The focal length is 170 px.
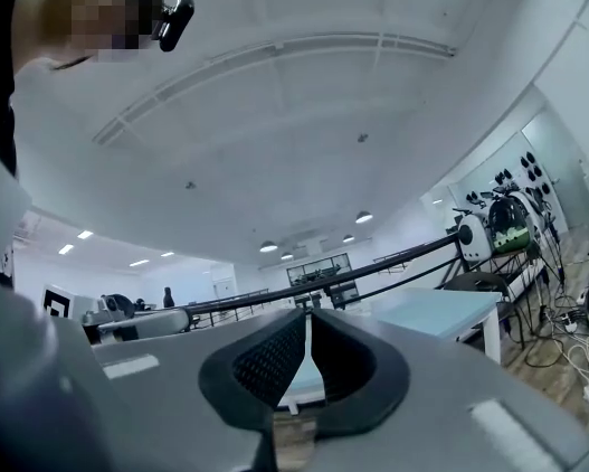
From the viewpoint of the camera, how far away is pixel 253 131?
261.9 centimetres

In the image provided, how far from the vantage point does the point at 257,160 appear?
3.320m

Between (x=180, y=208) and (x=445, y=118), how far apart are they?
19.344 feet

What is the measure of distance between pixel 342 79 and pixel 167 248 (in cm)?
470.3

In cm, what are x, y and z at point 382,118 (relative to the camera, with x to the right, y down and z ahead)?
(180.5, -243.5, 273.8)

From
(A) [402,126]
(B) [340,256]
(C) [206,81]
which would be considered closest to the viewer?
(C) [206,81]

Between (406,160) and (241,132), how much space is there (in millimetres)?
3854

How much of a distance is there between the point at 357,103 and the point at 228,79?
7.146 ft

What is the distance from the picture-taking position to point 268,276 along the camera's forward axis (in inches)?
312.00

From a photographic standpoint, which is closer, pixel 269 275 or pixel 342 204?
pixel 342 204

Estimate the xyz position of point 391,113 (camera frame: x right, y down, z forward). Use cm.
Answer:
(198.1, -251.6, 263.5)

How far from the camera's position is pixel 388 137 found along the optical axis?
3.278m

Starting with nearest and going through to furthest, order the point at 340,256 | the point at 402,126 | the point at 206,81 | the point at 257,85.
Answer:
1. the point at 206,81
2. the point at 257,85
3. the point at 402,126
4. the point at 340,256

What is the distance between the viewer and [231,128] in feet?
8.013

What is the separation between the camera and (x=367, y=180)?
15.955 ft

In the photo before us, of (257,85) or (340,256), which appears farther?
(340,256)

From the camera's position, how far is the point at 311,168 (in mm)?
3934

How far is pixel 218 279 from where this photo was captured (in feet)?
19.995

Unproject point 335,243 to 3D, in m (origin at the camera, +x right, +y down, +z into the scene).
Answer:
(1.881, 0.349, 7.559)

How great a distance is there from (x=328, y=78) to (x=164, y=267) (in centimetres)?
793.5

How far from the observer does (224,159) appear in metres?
3.031

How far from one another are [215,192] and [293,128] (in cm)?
241.1

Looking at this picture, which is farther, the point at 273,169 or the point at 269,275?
the point at 269,275
